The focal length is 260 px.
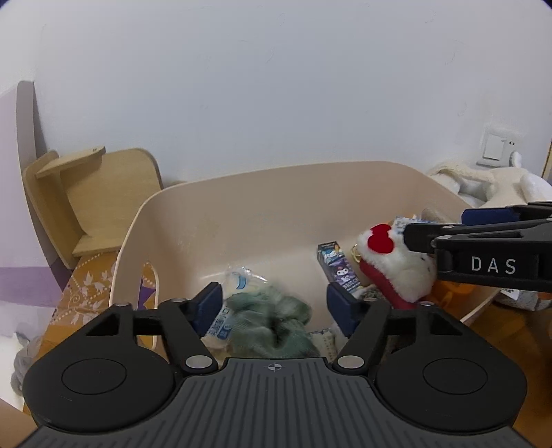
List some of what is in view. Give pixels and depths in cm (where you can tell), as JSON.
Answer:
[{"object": "blurred green cloth", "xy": [276, 320]}, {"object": "red bow", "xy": [380, 239], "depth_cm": 19.8}, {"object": "small purple box", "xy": [336, 265], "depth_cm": 28.5}, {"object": "beige plastic tub", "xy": [241, 214], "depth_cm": 27.3}, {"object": "wooden stand", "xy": [90, 200], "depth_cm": 30.6}, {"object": "clear blue-printed packet", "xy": [238, 281]}]

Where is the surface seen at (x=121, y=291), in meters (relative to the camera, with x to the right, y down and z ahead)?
(-0.096, 0.041, 0.137)

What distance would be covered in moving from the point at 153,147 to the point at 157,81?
94 mm

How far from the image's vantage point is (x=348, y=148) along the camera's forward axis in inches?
14.39

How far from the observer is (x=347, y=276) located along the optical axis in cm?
27.0

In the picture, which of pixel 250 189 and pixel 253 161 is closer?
pixel 250 189

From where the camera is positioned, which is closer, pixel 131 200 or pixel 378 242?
pixel 378 242

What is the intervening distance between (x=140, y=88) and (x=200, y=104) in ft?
0.291

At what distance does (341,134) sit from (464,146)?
0.269 metres

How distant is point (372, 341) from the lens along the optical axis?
70mm

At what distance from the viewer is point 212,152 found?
345mm

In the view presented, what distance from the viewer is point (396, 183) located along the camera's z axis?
0.287m

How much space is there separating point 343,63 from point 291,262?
0.274 metres

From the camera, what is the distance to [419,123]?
35.0 cm

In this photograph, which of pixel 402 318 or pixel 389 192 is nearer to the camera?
pixel 402 318

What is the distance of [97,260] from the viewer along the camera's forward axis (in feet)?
1.049

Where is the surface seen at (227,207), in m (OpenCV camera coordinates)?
(-0.049, -0.019, 0.265)

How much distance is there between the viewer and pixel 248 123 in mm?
328
